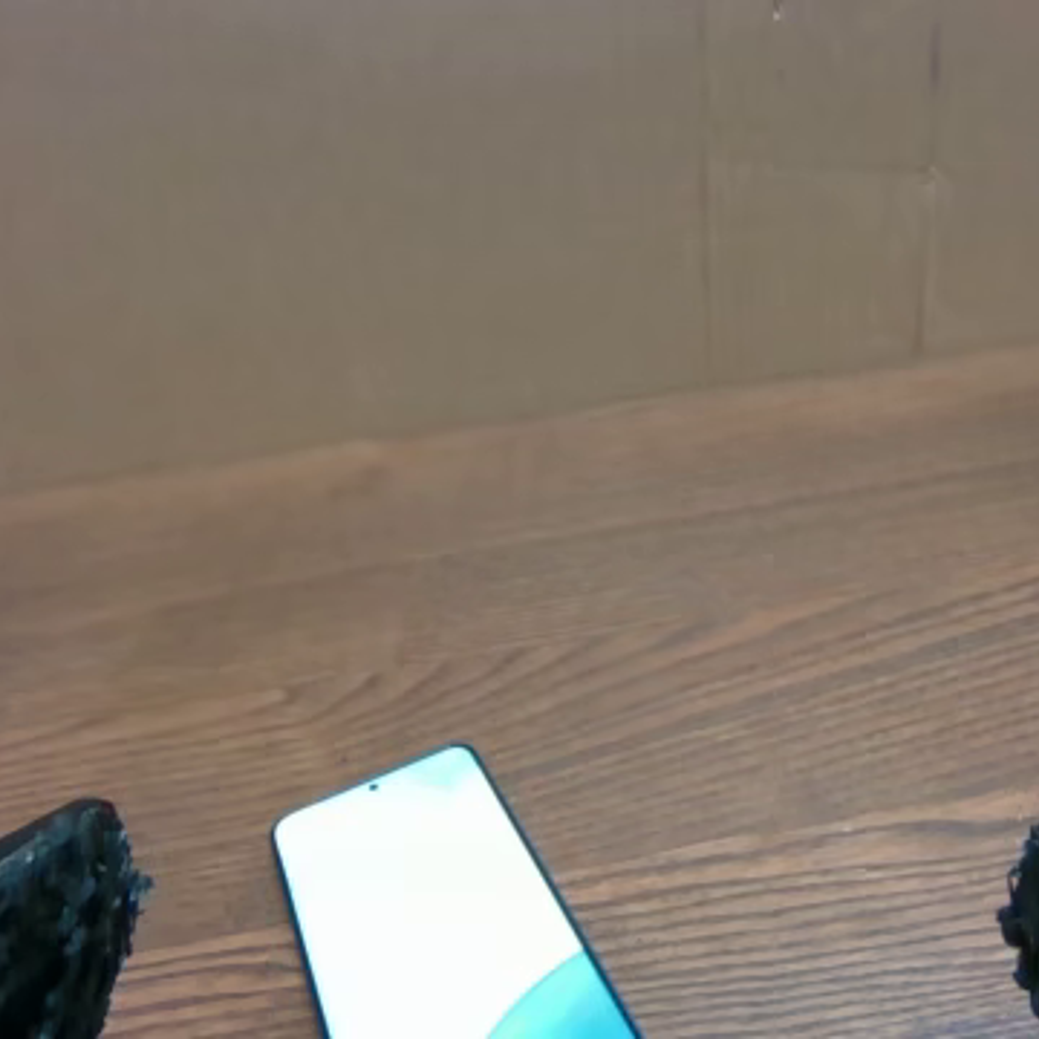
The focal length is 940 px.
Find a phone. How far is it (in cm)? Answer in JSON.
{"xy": [445, 948], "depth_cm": 27.4}
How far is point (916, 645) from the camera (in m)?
0.386
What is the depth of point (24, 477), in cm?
61.2
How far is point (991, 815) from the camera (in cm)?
30.6
